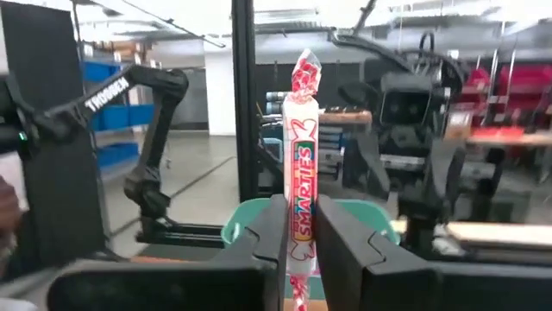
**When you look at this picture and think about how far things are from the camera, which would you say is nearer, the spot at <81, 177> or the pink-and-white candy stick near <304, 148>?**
That would be the pink-and-white candy stick near <304, 148>.

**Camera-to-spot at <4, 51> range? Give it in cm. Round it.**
Roughly 155 centimetres from the viewpoint.

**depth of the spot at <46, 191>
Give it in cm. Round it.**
About 177 centimetres.

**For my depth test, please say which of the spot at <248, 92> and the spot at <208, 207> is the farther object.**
The spot at <208, 207> is farther.

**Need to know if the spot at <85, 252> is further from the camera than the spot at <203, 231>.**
yes

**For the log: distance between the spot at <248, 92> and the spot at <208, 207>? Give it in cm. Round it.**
Straight line: 251 centimetres.

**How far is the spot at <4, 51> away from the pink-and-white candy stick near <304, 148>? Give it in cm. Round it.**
Around 219 centimetres, point to point.

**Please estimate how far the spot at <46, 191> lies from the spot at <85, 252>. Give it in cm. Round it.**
~54 centimetres

